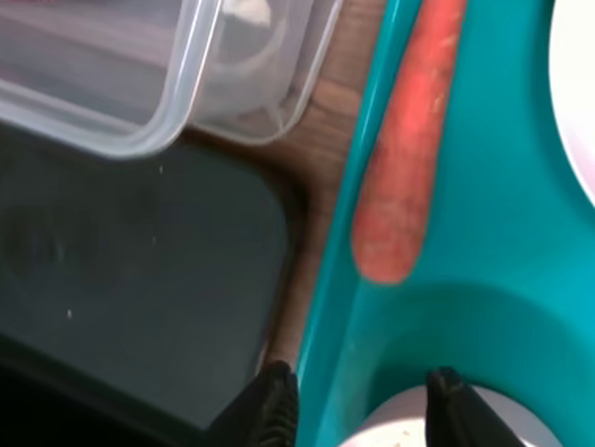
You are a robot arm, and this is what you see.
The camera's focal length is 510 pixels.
Give me the range from the camera to the surface at [210, 348]. Measure in mm.

269mm

Give me the range from the camera to the surface at [306, 201]. Measure in mm.

234mm

Give me the range from the camera to the surface at [537, 433]. Measure in mm.

200mm

Give me the range from the camera to the surface at [300, 368]. Measure in mm.

237mm

Give me the range from the camera to the surface at [251, 220]. Measure in mm.

244mm

Give me the range from the camera to the surface at [444, 274]. Measure in mm.

215mm

